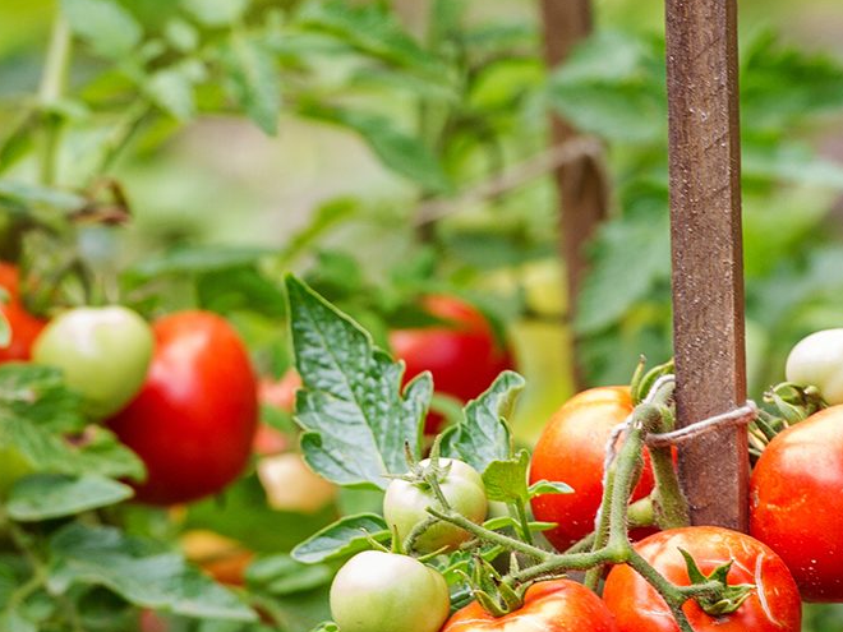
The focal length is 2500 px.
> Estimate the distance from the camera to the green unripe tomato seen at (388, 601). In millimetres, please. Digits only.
761
